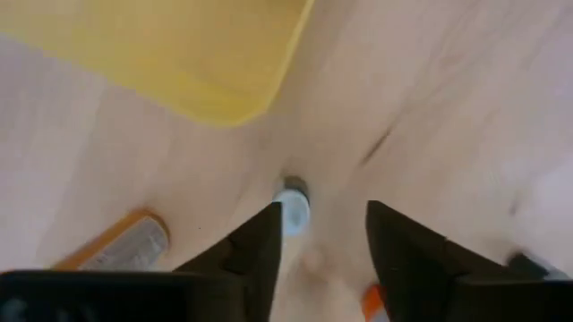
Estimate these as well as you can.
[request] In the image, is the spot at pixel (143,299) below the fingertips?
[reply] Yes.
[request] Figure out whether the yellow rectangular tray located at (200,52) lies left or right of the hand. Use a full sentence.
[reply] Relative to the end effector, the yellow rectangular tray located at (200,52) falls on the left.
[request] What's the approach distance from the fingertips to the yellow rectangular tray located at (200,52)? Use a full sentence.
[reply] The gripper's remaining advance to be level with the yellow rectangular tray located at (200,52) is 2.6 inches.
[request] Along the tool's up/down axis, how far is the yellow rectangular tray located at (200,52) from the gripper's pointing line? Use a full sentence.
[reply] The vertical component of the yellow rectangular tray located at (200,52)'s offset from the gripper axis, in the wrist image, is 2.3 inches up.
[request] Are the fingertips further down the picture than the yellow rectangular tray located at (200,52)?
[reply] Yes.
